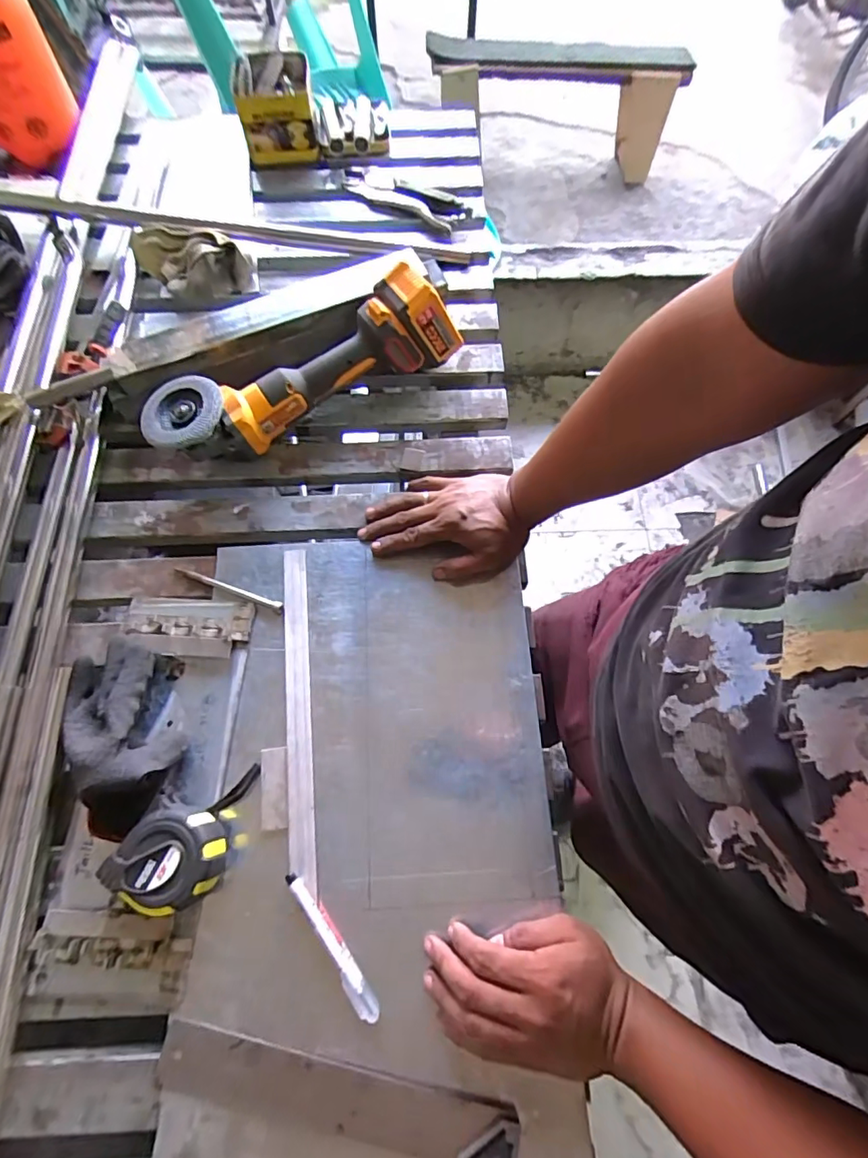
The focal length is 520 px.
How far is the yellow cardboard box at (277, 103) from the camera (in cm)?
82.4
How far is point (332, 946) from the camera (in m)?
0.45
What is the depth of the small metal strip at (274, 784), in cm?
50.0
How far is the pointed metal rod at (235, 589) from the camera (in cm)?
57.2
